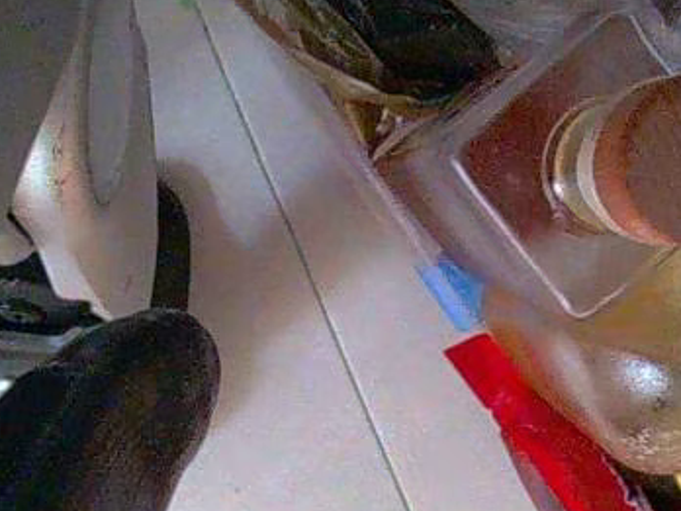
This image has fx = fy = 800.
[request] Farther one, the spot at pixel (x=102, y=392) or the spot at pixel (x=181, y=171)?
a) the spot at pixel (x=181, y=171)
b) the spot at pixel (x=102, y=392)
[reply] a
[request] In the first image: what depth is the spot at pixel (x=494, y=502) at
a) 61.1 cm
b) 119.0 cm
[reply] a
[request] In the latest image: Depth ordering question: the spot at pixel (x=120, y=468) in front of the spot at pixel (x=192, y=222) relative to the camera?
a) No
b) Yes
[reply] b
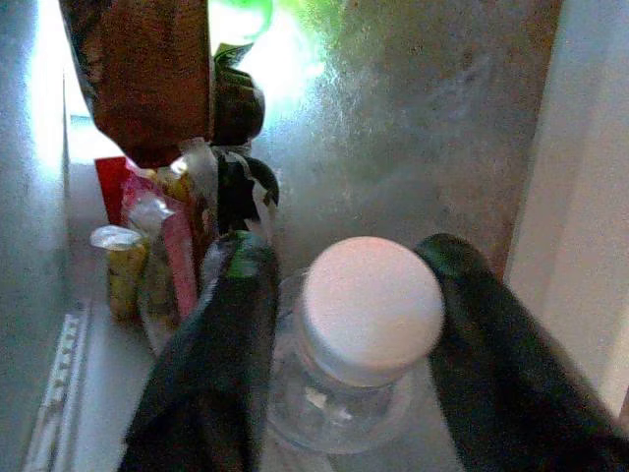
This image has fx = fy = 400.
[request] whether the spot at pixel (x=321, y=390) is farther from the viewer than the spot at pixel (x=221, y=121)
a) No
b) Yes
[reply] a
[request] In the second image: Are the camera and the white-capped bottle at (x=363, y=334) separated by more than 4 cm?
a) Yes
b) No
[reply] a
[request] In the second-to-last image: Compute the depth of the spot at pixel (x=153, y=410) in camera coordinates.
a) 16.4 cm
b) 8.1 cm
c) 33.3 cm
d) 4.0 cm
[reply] b
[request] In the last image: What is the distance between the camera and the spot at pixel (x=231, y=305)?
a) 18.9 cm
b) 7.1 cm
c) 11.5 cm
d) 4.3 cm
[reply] b
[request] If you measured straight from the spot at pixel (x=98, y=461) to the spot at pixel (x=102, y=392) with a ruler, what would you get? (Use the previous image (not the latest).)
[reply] 0.8 cm
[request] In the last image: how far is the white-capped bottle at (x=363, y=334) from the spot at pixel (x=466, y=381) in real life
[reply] 1.9 cm
